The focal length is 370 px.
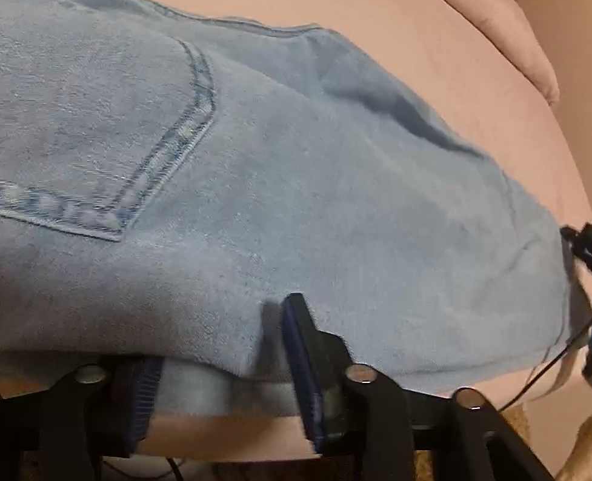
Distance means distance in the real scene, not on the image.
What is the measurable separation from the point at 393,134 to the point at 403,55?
16.1 cm

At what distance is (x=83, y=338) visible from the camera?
0.08 meters

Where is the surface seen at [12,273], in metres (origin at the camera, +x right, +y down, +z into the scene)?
(-0.067, 0.010, 0.071)

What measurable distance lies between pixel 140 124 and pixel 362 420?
0.10 m

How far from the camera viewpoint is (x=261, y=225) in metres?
0.14

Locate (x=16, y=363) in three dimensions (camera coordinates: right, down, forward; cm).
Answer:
(-8.0, 4.0, 8.5)

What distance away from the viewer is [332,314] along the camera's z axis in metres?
0.15

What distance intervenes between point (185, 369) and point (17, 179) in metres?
0.08

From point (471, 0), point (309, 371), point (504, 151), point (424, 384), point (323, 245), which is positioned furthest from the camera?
point (471, 0)

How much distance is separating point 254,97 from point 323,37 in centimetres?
9.5

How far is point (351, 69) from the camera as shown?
0.20m

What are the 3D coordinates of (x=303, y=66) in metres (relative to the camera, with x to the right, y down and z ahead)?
(0.007, -0.094, 0.191)

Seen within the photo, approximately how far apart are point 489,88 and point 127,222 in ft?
1.82

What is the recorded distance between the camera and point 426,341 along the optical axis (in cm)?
18.2

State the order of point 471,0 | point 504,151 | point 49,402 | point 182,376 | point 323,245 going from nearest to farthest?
1. point 49,402
2. point 182,376
3. point 323,245
4. point 504,151
5. point 471,0

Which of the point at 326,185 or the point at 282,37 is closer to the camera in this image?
the point at 326,185

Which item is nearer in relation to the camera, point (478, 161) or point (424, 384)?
point (424, 384)

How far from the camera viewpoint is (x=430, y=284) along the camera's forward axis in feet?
0.65

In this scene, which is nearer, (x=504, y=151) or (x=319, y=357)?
(x=319, y=357)

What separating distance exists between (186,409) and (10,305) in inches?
2.58

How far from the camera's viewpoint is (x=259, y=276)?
13.0 centimetres

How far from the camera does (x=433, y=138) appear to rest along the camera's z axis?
0.26 metres

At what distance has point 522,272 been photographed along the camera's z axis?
10.46 inches
